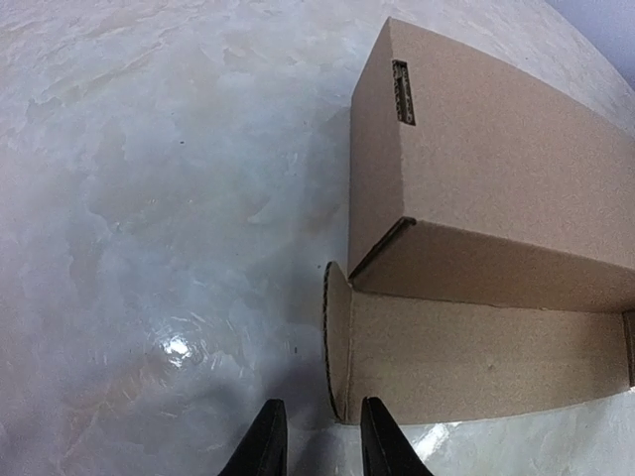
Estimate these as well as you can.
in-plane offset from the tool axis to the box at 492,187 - 4.9 cm right, 6.0 cm up
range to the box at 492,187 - 9.1 cm
